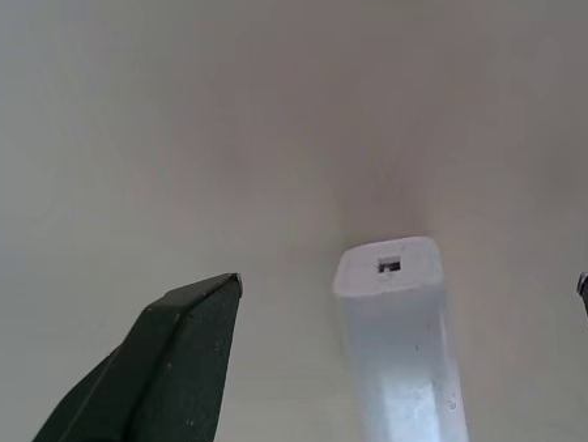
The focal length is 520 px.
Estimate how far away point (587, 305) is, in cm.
10.1
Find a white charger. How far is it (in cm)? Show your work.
Location: (403, 370)
Edge pixels: (354, 379), (456, 363)
Size in the image = sqrt((456 - 354)^2 + (379 - 363)^2) = 103 px
True size ≈ 2.3 cm
Distance from the camera = focal length * true size / size in the image = 520 * 2.3 / 103 = 11.6 cm
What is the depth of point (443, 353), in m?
0.11
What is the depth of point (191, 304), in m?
0.08
